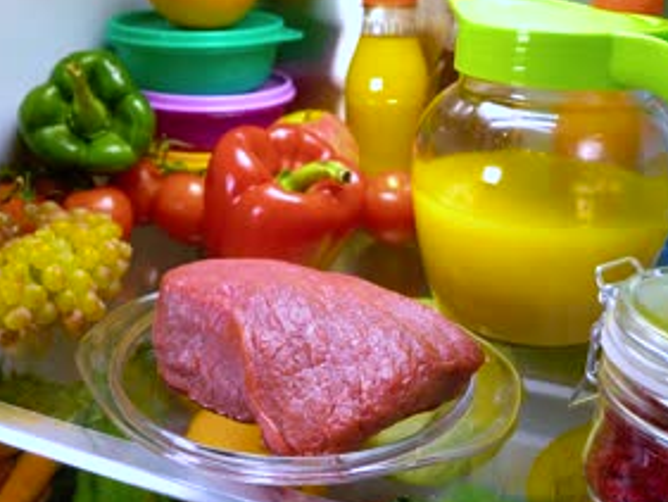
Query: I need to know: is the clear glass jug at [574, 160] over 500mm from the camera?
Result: Yes
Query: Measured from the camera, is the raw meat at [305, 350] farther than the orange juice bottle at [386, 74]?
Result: No
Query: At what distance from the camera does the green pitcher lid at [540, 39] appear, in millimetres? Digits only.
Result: 770
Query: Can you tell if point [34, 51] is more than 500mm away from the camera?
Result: Yes
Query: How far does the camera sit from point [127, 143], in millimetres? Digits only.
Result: 1010
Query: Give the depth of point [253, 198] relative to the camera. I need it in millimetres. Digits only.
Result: 953
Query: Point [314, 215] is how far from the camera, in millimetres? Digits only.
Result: 960
